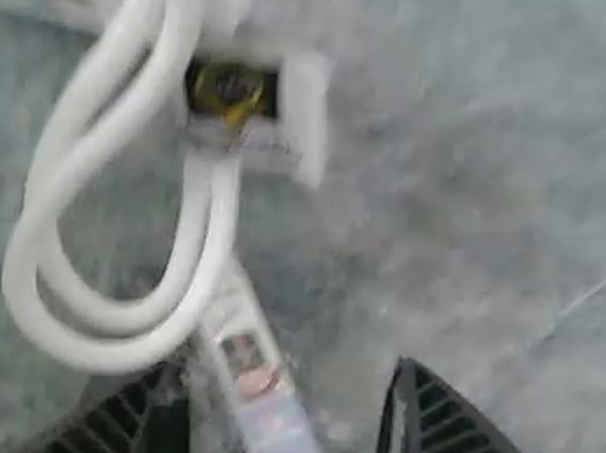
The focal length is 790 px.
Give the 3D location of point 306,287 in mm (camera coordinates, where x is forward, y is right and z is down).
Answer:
(222, 1, 17)

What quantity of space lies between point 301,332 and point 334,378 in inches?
0.59

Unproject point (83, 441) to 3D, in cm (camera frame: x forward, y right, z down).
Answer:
(10.6, -3.0, 2.9)

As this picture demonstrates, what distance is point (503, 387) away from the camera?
214 mm

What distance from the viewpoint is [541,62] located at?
0.895 feet

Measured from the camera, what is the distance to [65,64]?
24.4 centimetres

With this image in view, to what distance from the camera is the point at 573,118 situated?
261mm

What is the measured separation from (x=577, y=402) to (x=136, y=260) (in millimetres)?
124

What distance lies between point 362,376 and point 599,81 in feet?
0.44

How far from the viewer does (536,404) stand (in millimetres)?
213

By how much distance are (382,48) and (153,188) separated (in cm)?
9.3

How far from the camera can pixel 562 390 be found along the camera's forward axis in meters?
0.21

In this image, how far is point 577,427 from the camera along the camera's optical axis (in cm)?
21.1

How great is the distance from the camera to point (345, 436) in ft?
0.67

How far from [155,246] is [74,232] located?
23mm

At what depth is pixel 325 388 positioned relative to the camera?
0.21 m

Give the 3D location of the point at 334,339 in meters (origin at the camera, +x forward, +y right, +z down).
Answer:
(0.216, 0.009, 0.031)
